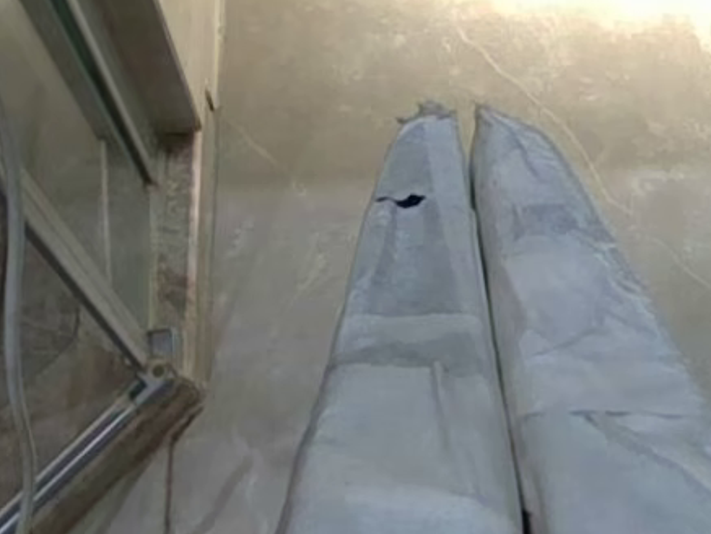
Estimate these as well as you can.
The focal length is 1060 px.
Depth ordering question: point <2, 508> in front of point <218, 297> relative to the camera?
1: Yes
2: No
1: Yes
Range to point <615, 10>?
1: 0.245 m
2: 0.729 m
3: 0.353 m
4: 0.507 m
2: 0.729 m
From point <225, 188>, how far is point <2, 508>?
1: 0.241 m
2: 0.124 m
1: 0.241 m
